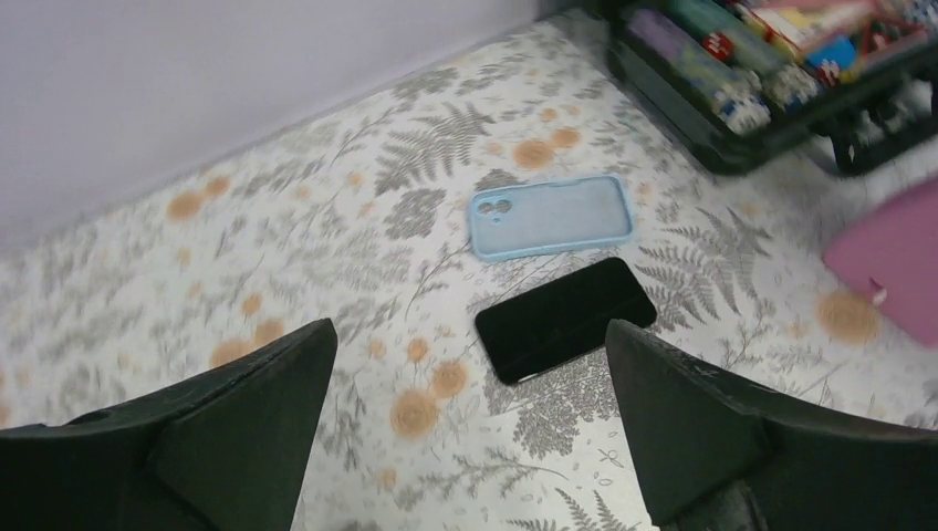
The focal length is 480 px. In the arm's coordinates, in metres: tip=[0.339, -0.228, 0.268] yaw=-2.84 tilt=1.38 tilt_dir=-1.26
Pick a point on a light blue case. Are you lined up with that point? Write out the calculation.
Light blue case: at (545, 218)
Spot straight below the gripper: (495, 453)
Gap right in the image ≈ 0.056 m
Gap up in the image ≈ 0.213 m
Image right, in the arm's axes = (cos(yaw), sin(yaw)) = (cos(-2.84), sin(-2.84)) = (-0.955, -0.297)
Image up, in the arm's axes = (-sin(yaw), cos(yaw)) = (0.297, -0.955)
Move = gap right · image right + gap up · image up = 0.056 · (-0.955, -0.297) + 0.213 · (0.297, -0.955) = (0.010, -0.220) m
Goal = tip + move = (0.339, -0.228) + (0.010, -0.220) = (0.349, -0.448) m
Distance to move = √(0.010² + (-0.220)²) = 0.220 m
Lined up (within 0.02 m)? 0.220 ≥ 0.02, so no
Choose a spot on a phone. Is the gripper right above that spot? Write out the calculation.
Phone: at (542, 326)
Spot straight below the gripper: (495, 453)
Gap right in the image ≈ 0.044 m
Gap up in the image ≈ 0.101 m
Image right, in the arm's axes = (cos(yaw), sin(yaw)) = (cos(-2.84), sin(-2.84)) = (-0.955, -0.297)
Image up, in the arm's axes = (-sin(yaw), cos(yaw)) = (0.297, -0.955)
Move = gap right · image right + gap up · image up = 0.044 · (-0.955, -0.297) + 0.101 · (0.297, -0.955) = (-0.012, -0.110) m
Goal = tip + move = (0.339, -0.228) + (-0.012, -0.110) = (0.327, -0.338) m
Distance to move = √((-0.012)² + (-0.110)²) = 0.111 m
Lined up (within 0.02 m)? 0.111 ≥ 0.02, so no
